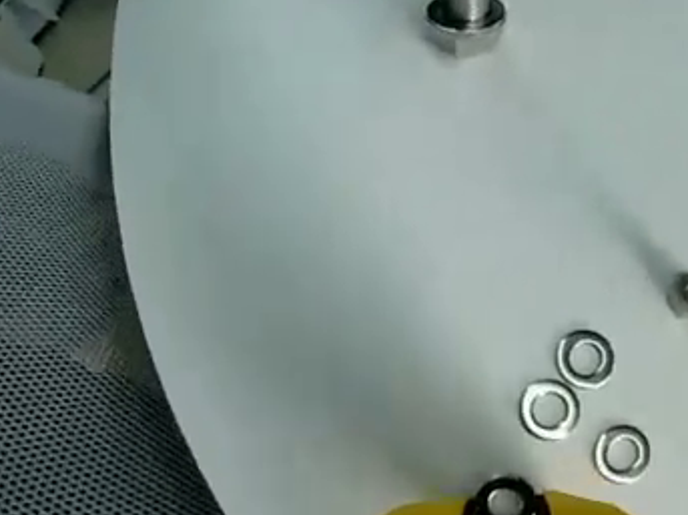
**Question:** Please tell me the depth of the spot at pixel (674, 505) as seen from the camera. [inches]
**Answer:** The camera is 3.4 inches from the spot at pixel (674, 505).

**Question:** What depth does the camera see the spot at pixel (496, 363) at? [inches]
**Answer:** About 4.9 inches.

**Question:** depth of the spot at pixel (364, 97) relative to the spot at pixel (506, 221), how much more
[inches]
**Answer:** The spot at pixel (364, 97) is 1.6 inches farther back.

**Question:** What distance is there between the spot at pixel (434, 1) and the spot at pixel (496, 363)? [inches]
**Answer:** approx 6.4 inches

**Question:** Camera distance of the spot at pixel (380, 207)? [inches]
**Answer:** It's about 6.1 inches away.

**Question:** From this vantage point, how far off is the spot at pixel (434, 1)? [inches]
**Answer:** I'd say 6.7 inches.

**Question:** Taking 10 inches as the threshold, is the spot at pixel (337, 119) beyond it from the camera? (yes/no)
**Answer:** No

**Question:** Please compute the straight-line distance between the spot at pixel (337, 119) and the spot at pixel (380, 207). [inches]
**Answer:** That's roughly 2.0 inches.

